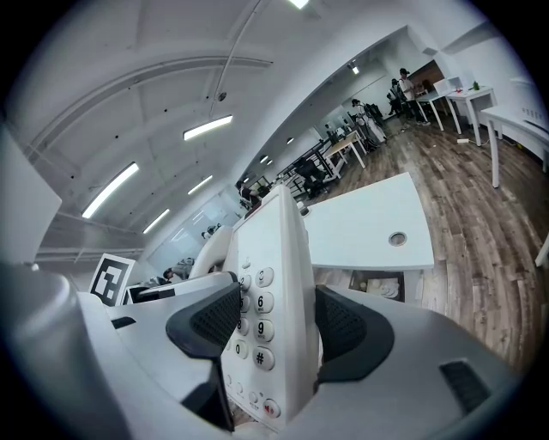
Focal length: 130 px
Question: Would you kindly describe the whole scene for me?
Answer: A gripper is holding a white device with number buttons in a large indoor room seen through a wide-angle lens. White tables stand on a wood-look floor, and a few people and some equipment are visible in the background. Long lights hang from the pale ceiling.

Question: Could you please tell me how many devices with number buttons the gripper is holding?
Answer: The gripper is holding one device with number buttons.

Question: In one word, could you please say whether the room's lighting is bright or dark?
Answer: Bright

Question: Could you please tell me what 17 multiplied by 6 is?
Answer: 17 multiplied by 6 is 102.

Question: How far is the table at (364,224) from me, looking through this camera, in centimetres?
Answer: ~53 cm

